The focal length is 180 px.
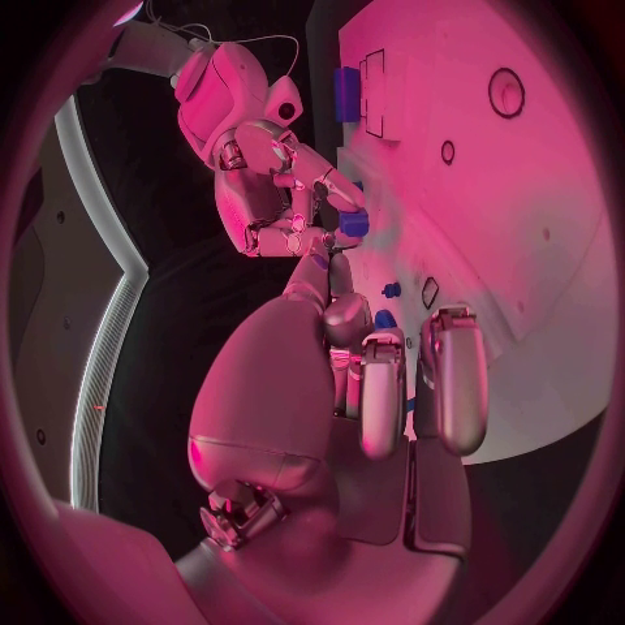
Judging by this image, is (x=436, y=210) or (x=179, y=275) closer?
(x=436, y=210)

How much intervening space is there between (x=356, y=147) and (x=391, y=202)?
11.4 centimetres

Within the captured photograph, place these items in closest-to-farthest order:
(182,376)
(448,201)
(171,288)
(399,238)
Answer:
(448,201) < (399,238) < (182,376) < (171,288)

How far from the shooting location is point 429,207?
0.11m

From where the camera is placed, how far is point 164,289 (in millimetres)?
1063

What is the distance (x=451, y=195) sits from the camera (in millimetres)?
82

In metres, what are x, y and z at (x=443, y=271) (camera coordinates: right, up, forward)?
(0.093, 0.024, 0.107)

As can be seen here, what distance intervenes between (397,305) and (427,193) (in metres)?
0.11

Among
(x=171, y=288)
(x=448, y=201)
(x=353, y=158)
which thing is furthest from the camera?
(x=171, y=288)

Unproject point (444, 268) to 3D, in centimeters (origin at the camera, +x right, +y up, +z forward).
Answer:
(9.3, 2.6, 10.5)

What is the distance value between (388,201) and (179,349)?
1080 millimetres

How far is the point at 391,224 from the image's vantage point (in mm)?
176

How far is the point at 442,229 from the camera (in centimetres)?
10.0

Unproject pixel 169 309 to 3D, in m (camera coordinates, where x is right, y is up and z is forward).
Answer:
(-0.992, 0.023, 0.955)

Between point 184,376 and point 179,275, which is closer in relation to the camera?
point 184,376

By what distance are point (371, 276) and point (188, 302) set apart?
1.13 m

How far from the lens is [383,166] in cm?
16.1

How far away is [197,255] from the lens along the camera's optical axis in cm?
115.4

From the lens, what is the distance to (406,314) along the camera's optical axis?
0.580 feet

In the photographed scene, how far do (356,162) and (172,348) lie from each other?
1.11 m

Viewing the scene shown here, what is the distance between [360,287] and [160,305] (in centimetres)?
139.0

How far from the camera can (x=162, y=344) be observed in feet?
2.72

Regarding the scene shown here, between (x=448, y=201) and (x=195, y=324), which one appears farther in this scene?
(x=195, y=324)
